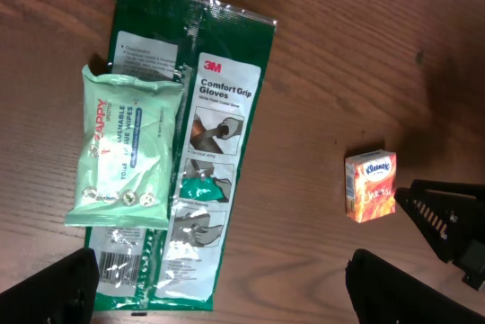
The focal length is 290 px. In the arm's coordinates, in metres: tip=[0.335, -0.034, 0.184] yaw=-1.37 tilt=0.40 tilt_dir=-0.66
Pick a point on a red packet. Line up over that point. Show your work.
Red packet: at (371, 166)
Where the gripper would land: (162, 166)
Offset right in the image ≈ 0.232 m
Offset up in the image ≈ -0.015 m
Image right, in the arm's axes = (cos(yaw), sin(yaw)) = (cos(-1.37), sin(-1.37)) = (0.199, -0.980)
Image up, in the arm's axes = (-sin(yaw), cos(yaw)) = (0.980, 0.199)
Move = offset right × image right + offset up × image up = 0.232 × (0.199, -0.980) + (-0.015) × (0.980, 0.199) = (0.031, -0.230) m
New position = tip + move = (0.335, -0.034) + (0.031, -0.230) = (0.366, -0.264) m
Length of the move = √(0.031² + (-0.230)²) = 0.232 m
Lined up before moving (within 0.02 m)? 0.232 ≥ 0.02, so no
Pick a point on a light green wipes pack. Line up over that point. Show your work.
Light green wipes pack: at (131, 104)
Where the gripper would land: (162, 166)
Offset right in the image ≈ -0.022 m
Offset up in the image ≈ 0.050 m
Image right, in the arm's axes = (cos(yaw), sin(yaw)) = (cos(-1.37), sin(-1.37)) = (0.199, -0.980)
Image up, in the arm's axes = (-sin(yaw), cos(yaw)) = (0.980, 0.199)
Move = offset right × image right + offset up × image up = -0.022 × (0.199, -0.980) + 0.050 × (0.980, 0.199) = (0.045, 0.032) m
New position = tip + move = (0.335, -0.034) + (0.045, 0.032) = (0.380, -0.002) m
Length of the move = √(0.045² + 0.032²) = 0.055 m
Lined up before moving (within 0.02 m)? 0.055 ≥ 0.02, so no
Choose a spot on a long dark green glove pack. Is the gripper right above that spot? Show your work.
Long dark green glove pack: at (195, 43)
Where the gripper would land: (162, 166)
Offset right in the image ≈ 0.032 m
Offset up in the image ≈ 0.103 m
Image right, in the arm's axes = (cos(yaw), sin(yaw)) = (cos(-1.37), sin(-1.37)) = (0.199, -0.980)
Image up, in the arm's axes = (-sin(yaw), cos(yaw)) = (0.980, 0.199)
Move = offset right × image right + offset up × image up = 0.032 × (0.199, -0.980) + 0.103 × (0.980, 0.199) = (0.107, -0.011) m
New position = tip + move = (0.335, -0.034) + (0.107, -0.011) = (0.442, -0.045) m
Length of the move = √(0.107² + (-0.011)²) = 0.108 m
Lined up (within 0.02 m)? 0.108 ≥ 0.02, so no
